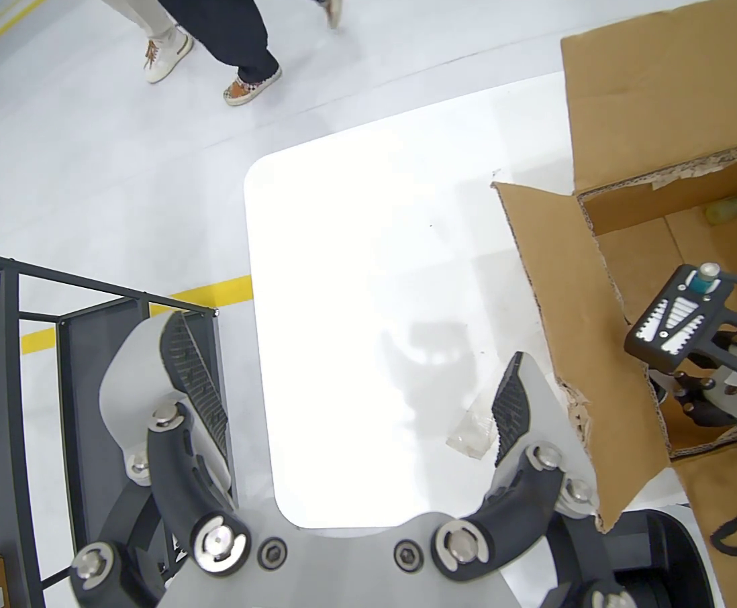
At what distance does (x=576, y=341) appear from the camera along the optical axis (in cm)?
22.7

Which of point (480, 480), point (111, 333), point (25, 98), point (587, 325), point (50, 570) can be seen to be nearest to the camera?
point (587, 325)

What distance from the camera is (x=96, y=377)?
2.871 ft

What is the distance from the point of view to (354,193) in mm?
507

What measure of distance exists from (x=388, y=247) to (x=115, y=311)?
2.968 feet

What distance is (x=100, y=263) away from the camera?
4.410ft

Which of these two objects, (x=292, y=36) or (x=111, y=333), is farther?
(x=292, y=36)

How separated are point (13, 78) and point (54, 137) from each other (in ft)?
2.711

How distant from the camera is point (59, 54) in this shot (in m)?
1.675

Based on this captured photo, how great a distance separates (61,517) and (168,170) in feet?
5.285

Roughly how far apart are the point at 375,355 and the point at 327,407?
0.103 metres

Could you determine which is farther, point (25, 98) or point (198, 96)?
point (25, 98)

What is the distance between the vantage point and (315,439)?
1.470 ft

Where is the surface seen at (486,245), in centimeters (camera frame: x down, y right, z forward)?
(-7.9, 16.1, 46.3)

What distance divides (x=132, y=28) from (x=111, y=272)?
1352mm

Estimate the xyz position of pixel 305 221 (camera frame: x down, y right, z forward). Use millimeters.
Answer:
(-131, -99, 512)

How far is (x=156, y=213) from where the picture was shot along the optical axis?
132.9 cm

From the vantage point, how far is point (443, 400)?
0.432 m

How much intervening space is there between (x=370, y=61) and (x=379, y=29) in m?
0.149

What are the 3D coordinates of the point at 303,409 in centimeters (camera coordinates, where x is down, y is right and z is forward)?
(15.6, -9.6, 45.9)

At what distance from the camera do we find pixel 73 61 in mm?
1631

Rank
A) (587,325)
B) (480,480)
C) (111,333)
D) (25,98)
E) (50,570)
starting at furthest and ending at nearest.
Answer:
1. (25,98)
2. (50,570)
3. (111,333)
4. (480,480)
5. (587,325)

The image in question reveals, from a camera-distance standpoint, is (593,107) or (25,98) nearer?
(593,107)
